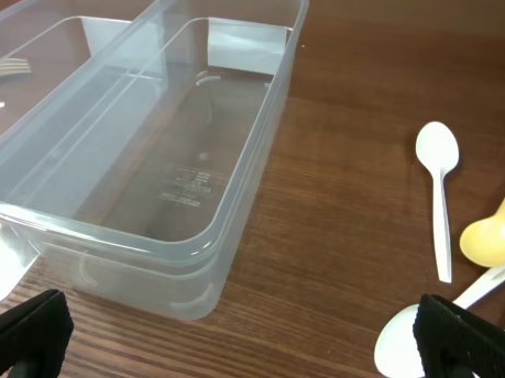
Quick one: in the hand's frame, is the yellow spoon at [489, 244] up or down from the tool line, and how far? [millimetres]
down: 80 millimeters

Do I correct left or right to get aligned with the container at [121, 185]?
left

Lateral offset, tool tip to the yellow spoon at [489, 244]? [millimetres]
right: 180 millimeters

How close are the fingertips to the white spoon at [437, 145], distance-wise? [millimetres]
307 millimeters

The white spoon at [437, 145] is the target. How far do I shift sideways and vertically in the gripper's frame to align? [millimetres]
right: 181 millimeters, down: 38 millimeters

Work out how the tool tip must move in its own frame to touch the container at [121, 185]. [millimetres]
left: 104 millimeters, down: 60 millimeters, forward: 202 millimeters

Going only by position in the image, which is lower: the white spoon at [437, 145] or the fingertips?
the fingertips

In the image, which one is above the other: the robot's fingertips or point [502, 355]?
the robot's fingertips

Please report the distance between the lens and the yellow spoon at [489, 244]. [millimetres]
259 millimeters

